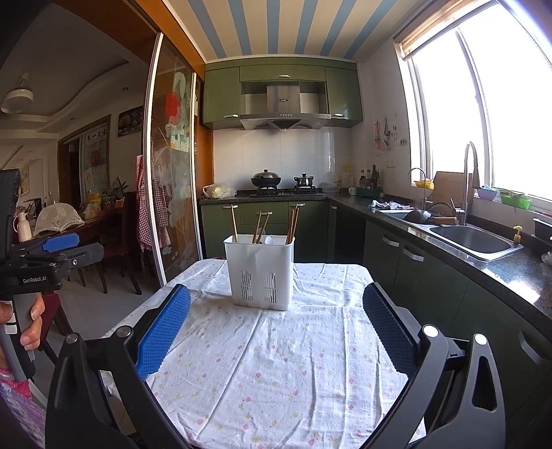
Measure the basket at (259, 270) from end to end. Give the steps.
Real size ≈ 13.9 cm
Edges: (228, 270), (292, 273)
Size in the image = √((292 − 228)² + (273 − 270)²) = 64 px
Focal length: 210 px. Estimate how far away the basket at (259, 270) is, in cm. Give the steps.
Distance = focal length × real size / size in the image = 210 × 13.9 / 64 = 45.6 cm
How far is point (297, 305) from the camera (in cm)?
46.5
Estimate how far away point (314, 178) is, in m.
2.52
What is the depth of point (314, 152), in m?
2.46
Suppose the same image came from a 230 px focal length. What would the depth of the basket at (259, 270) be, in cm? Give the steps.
Distance = focal length × real size / size in the image = 230 × 13.9 / 64 = 50.0 cm
